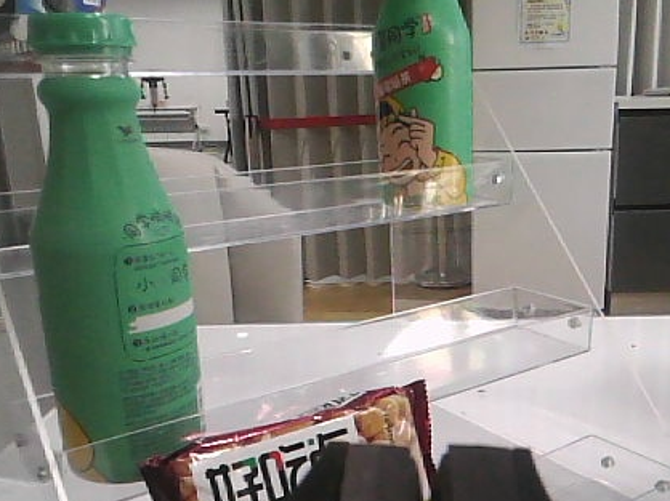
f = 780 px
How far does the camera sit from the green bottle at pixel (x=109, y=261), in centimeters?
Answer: 33.5 centimeters or so.
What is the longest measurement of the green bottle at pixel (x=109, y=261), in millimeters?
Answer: Around 197 millimeters long.
